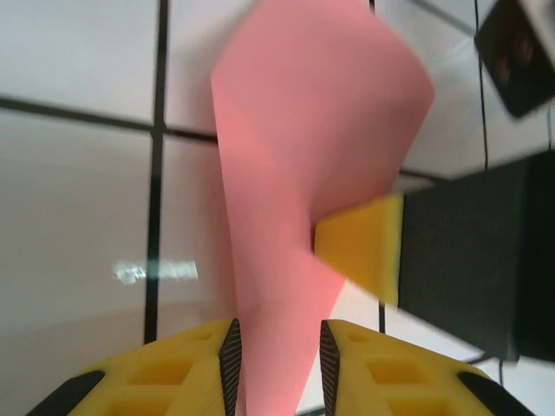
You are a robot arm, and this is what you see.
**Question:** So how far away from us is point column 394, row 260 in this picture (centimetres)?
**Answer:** Roughly 10.3cm.

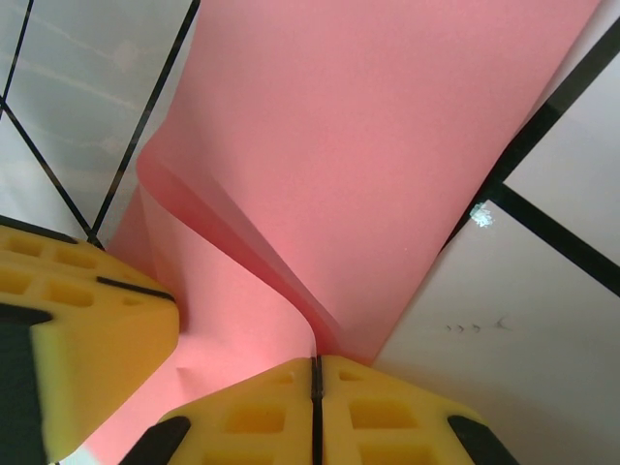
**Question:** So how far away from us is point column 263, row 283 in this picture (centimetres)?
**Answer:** Roughly 10.3cm.

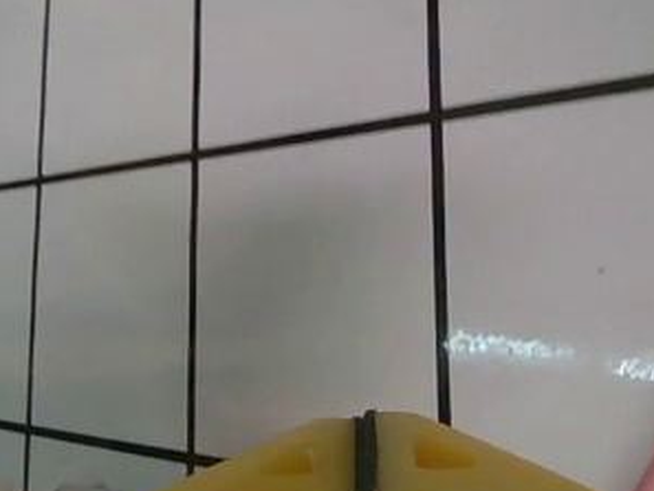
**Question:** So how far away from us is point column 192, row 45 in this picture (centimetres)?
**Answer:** Roughly 30.3cm.

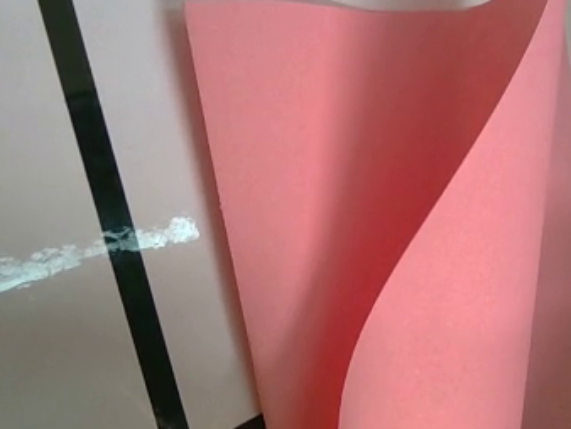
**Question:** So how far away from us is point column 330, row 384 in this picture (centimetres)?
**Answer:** Roughly 9.4cm.

